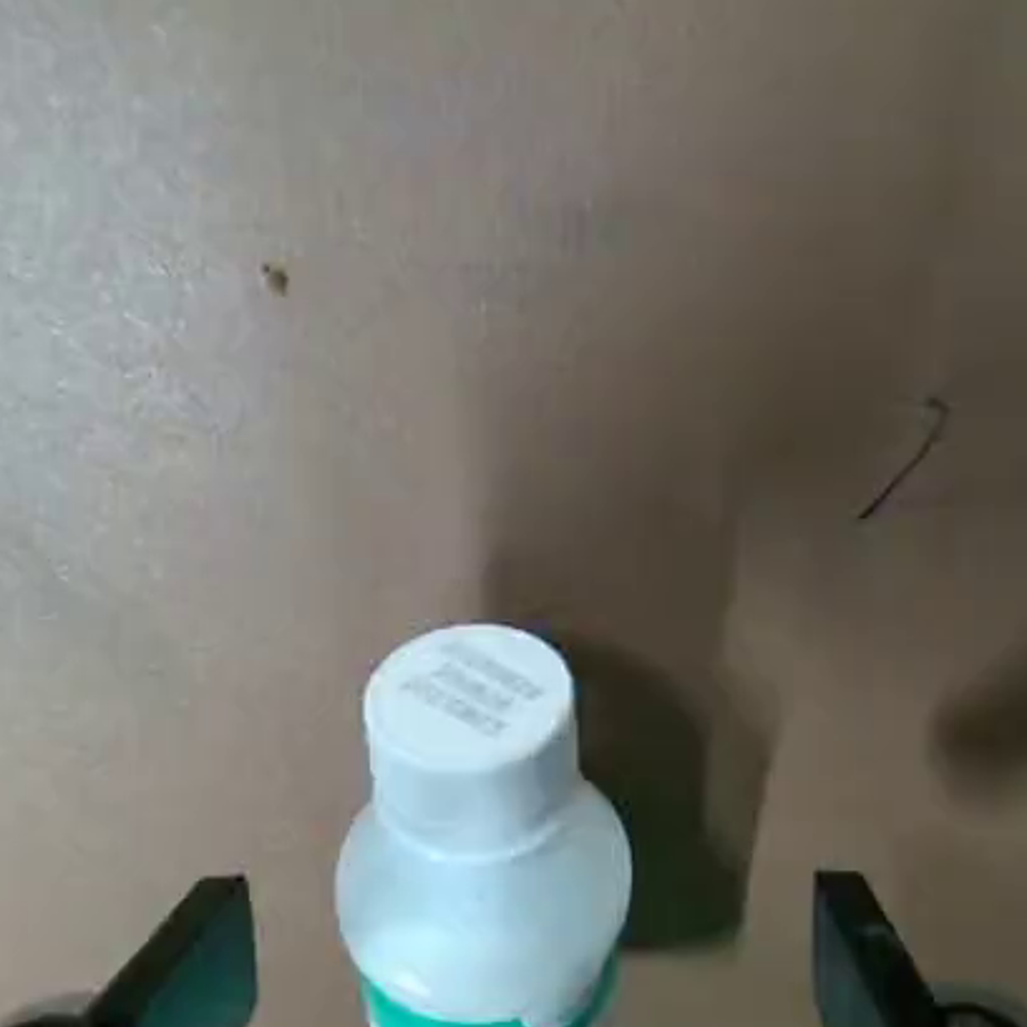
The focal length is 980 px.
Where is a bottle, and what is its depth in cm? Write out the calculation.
Location: (479, 920)
Opposite edges: (336, 883), (630, 883)
Apparent size = 630 - 336 = 294 px
True size ≈ 4.4 cm
Distance = focal length · true size / apparent size = 980 · 4.4 / 294 = 14.7 cm
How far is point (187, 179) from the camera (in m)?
0.116
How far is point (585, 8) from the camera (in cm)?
10.2
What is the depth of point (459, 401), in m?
0.130
